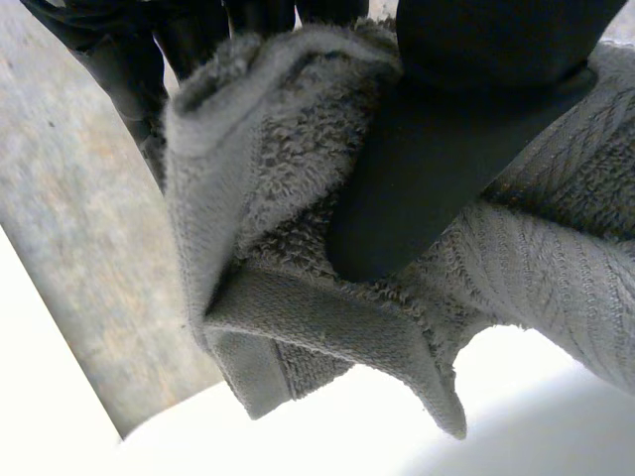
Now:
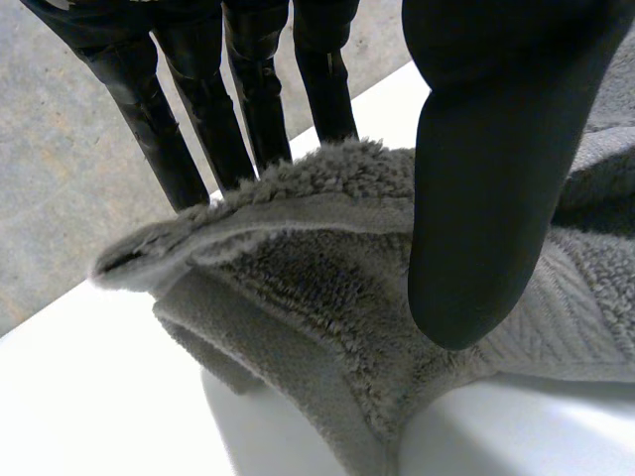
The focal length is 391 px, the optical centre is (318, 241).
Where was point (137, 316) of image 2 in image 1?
[275, 444]
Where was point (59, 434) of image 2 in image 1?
out of view
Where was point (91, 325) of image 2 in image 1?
[232, 438]
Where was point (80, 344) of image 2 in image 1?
[222, 457]
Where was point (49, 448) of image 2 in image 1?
out of view
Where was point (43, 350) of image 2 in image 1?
[188, 449]
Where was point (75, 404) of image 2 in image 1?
out of view
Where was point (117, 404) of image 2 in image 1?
out of view
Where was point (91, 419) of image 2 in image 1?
out of view
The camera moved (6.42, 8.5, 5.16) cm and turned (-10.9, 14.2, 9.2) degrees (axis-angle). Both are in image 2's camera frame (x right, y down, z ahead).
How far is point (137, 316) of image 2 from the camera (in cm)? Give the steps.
Same point in image 1: (275, 444)
Lens distortion: small
Corrected for the turn = (275, 444) rotated by (10.9, -14.2, -9.2) degrees = (207, 376)
Disparity in x = 207 - 137 = 70 px
Pixels from centre = 207 - 318 = -111 px
Depth = (focal length × move right - pixels from centre × move ahead) / disparity = (391 × 6.42 - (-111) × 5.16) / 70 = (2510.22 - (-572.76)) / 70 = 3082.98 / 70 = 44.0 cm
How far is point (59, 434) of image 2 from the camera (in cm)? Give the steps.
Same point in image 1: out of view, so can't triangulate
Depth by eye ≈ 32.2 cm
